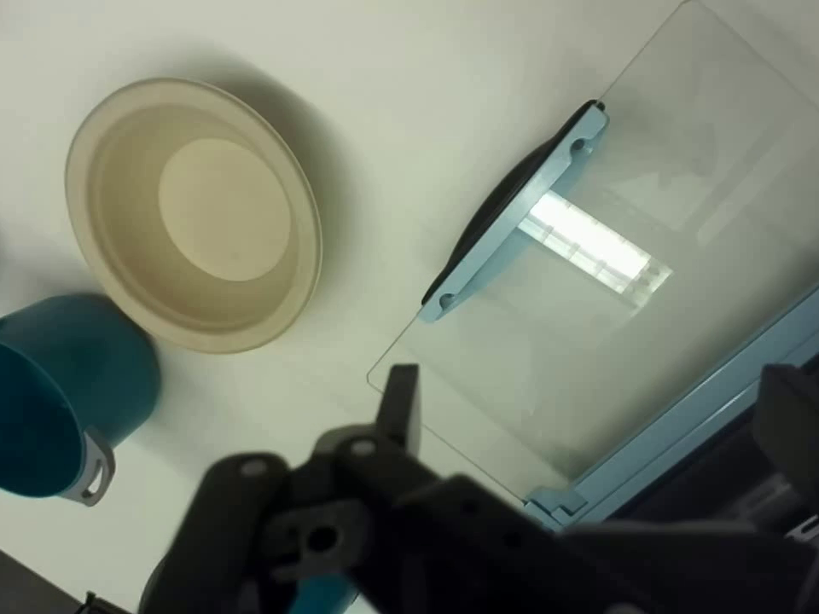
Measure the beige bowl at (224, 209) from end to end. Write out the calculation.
Physical span ≈ 15.6 cm
Opposite edges: (129, 86), (259, 345)
Span in pixels = √((259 - 129)² + (345 - 86)²) = 290 px
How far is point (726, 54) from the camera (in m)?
0.296
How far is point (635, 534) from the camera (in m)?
0.096
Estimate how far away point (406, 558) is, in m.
0.097
